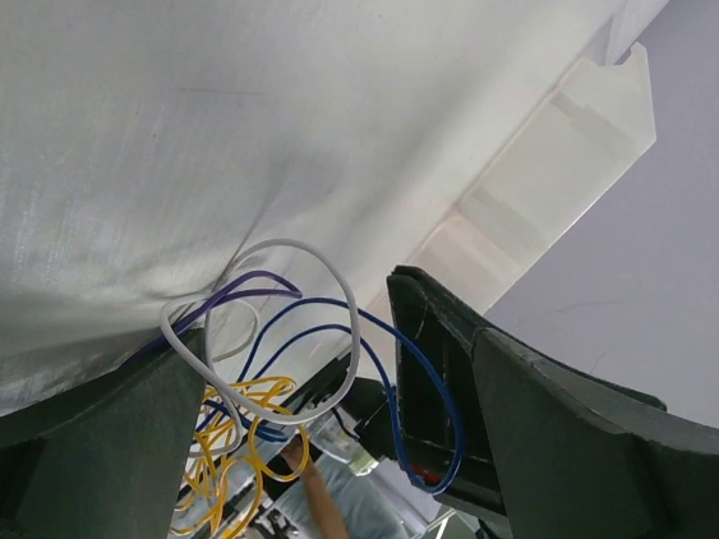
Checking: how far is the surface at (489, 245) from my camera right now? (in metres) about 0.418 m
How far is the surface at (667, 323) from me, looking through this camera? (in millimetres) about 793 mm
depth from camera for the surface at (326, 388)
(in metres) about 0.654 m
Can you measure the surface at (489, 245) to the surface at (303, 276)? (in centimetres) about 25.2 cm
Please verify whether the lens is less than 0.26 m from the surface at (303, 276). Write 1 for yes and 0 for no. 1
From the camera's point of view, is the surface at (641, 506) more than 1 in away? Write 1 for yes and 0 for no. 1
